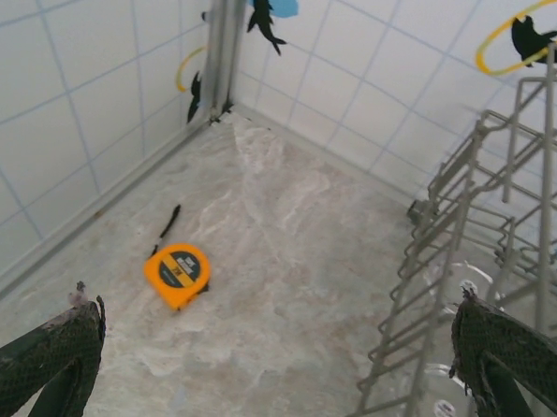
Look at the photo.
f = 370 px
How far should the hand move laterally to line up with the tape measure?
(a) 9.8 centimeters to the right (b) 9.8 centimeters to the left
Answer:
b
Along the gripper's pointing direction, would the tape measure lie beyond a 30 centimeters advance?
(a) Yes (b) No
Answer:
b
